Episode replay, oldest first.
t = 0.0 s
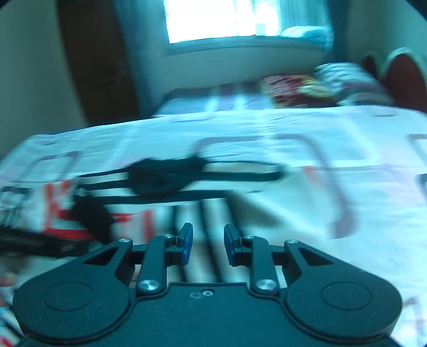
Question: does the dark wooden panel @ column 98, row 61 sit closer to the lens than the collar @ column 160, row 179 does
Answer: no

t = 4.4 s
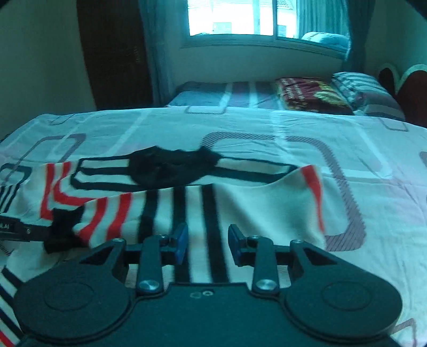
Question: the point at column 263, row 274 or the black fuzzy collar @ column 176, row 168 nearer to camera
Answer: point at column 263, row 274

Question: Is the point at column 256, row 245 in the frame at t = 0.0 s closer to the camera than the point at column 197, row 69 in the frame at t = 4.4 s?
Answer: yes

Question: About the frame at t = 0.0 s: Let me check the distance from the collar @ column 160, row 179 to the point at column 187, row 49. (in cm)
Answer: 176

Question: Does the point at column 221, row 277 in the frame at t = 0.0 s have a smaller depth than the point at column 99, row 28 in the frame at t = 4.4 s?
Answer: yes

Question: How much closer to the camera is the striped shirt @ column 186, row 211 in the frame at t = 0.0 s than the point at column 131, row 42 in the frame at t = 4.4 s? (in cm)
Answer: 129

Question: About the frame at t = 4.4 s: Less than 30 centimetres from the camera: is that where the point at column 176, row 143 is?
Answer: no

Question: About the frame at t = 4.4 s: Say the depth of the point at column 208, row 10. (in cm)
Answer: 142

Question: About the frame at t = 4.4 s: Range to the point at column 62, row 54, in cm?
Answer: 139

